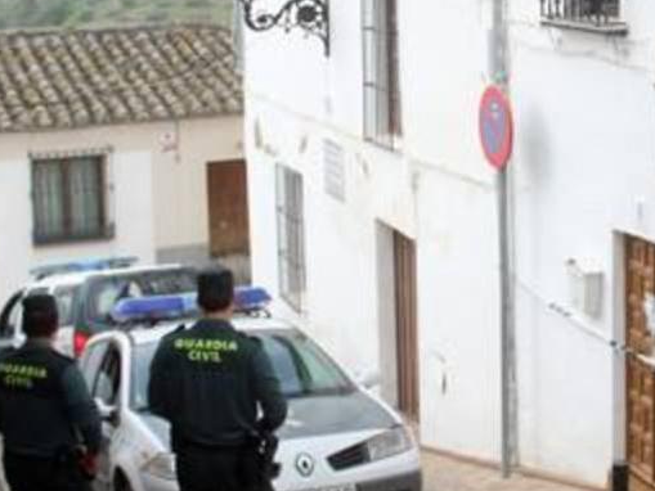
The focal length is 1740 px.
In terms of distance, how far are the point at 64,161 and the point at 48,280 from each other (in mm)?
7396

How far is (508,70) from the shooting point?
13.6 metres

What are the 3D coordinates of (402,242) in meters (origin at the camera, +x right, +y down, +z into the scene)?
(0.74, -0.03, 17.26)

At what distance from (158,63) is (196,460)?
19.9 m

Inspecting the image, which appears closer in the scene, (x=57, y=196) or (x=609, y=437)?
(x=609, y=437)

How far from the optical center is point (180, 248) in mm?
26618

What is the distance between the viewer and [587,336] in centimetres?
1264

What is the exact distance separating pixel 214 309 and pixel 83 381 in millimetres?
917

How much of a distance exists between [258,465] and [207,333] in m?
0.63

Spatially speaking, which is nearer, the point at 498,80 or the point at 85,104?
the point at 498,80

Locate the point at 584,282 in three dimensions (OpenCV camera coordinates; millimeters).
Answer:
(1835, 263, 12336)

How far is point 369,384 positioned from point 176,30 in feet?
56.9

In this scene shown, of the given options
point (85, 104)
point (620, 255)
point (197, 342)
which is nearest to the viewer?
point (197, 342)

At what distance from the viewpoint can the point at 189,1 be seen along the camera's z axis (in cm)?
4405

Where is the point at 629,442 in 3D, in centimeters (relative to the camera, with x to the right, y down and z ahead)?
(217, 143, 1242)

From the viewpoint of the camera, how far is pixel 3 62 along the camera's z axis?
26.8 m

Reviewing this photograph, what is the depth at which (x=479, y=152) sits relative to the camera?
1428 centimetres

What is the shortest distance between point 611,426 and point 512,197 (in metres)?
2.20

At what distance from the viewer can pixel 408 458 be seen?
9.88 metres

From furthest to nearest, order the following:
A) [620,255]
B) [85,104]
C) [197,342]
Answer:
[85,104] > [620,255] > [197,342]

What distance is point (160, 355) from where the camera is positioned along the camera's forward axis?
7842 mm

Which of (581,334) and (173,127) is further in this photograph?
(173,127)

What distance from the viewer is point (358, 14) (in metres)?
17.2
